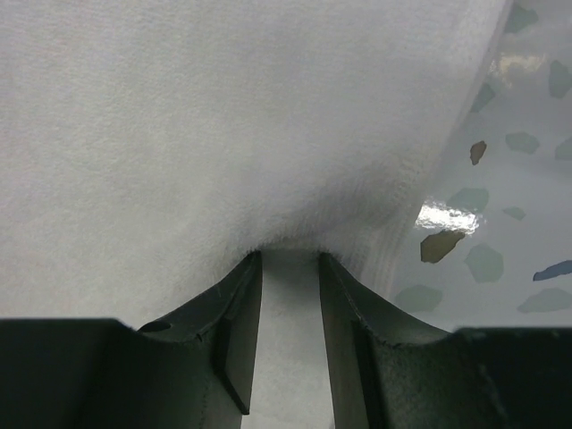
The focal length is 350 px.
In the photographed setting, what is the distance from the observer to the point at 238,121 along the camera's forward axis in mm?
137

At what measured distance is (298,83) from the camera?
12.8cm

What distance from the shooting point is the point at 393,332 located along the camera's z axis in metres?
0.069

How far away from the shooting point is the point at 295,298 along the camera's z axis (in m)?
0.163

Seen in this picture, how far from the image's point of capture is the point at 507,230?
13.6cm

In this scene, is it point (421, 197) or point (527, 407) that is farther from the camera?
point (421, 197)

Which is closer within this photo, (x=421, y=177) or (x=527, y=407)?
(x=527, y=407)

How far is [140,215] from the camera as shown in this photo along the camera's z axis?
0.158 m

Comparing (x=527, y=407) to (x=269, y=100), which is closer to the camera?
(x=527, y=407)

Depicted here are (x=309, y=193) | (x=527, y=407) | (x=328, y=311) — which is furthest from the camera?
(x=309, y=193)

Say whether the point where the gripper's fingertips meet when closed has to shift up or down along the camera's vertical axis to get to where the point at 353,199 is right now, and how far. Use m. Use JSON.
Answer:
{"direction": "up", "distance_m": 0.026}

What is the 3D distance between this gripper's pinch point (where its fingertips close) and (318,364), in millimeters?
63

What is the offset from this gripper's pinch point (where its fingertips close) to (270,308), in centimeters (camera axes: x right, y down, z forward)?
(-0.9, 2.4, 1.8)

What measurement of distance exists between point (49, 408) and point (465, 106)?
13.5cm

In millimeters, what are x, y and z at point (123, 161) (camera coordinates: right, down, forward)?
(-74, -26, 152)

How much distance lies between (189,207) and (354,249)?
0.242 feet

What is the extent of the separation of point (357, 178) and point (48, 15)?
0.134m

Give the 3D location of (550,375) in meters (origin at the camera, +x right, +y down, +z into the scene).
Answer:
(0.023, 0.014, 0.031)

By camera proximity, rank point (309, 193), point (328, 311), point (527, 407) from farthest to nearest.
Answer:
point (309, 193) → point (328, 311) → point (527, 407)

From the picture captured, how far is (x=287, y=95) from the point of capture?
130 millimetres

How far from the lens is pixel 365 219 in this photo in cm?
14.3

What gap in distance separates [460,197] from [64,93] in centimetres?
16.6

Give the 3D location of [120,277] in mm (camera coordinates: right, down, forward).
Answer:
(-86, 29, 174)

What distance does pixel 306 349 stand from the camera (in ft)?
0.572

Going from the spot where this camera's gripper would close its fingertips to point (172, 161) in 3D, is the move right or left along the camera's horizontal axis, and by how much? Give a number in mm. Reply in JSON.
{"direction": "left", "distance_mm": 50}

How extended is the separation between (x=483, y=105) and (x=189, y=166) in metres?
0.114

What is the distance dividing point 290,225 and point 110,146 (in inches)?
3.33
